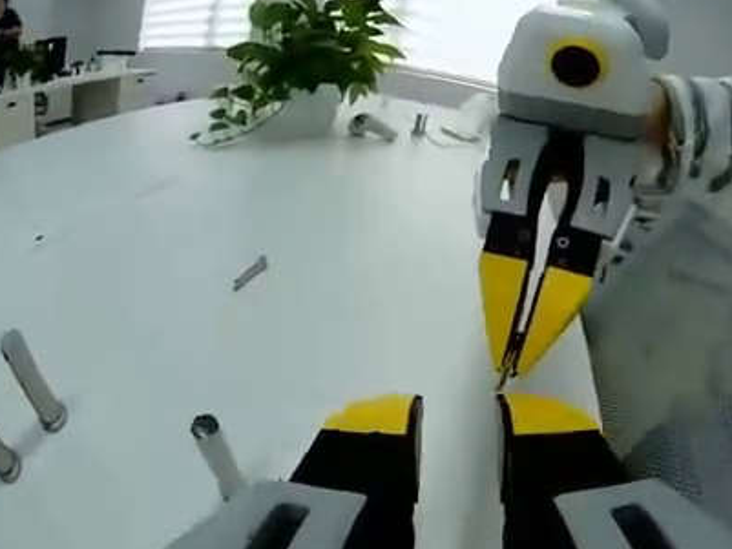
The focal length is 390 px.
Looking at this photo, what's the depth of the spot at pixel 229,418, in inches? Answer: 8.6 inches from the camera.
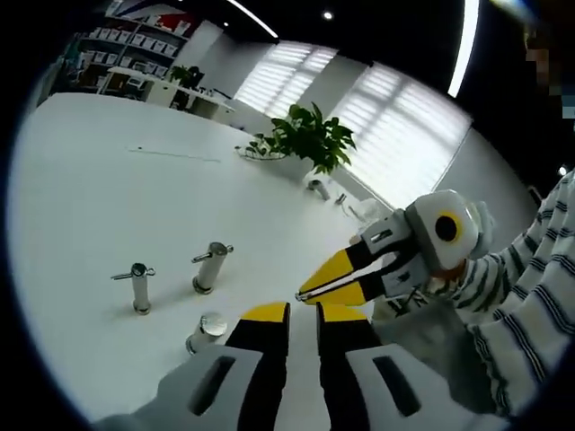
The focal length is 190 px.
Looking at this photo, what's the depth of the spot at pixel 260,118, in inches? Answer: 119.2 inches from the camera.
